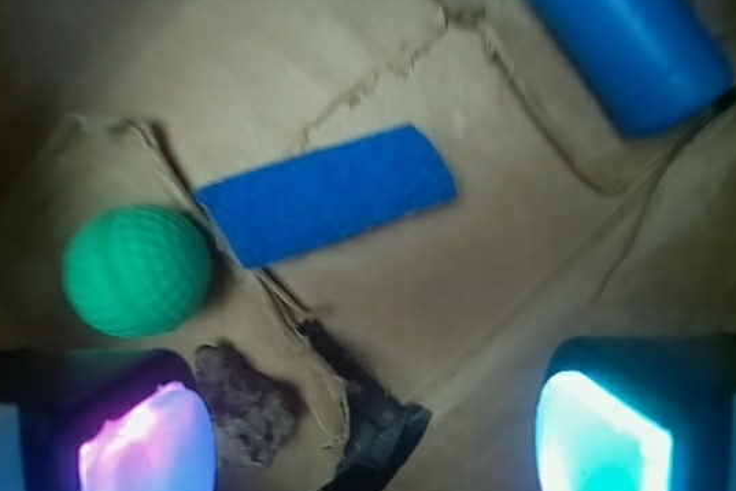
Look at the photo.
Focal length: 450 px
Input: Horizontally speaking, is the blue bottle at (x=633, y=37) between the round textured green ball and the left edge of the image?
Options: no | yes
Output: no
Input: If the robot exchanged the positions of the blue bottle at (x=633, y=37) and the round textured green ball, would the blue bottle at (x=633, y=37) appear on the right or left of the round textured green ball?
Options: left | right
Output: left
